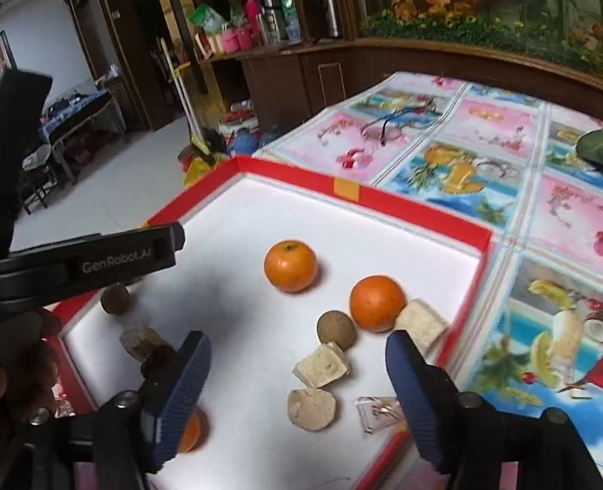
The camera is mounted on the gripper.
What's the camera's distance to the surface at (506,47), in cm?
roughly 83.6 cm

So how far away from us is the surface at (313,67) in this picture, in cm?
roughly 129.6 cm

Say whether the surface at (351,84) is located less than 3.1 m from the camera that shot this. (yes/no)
yes

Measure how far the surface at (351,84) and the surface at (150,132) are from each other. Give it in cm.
roughly 284.9 cm

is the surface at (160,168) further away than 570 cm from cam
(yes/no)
no

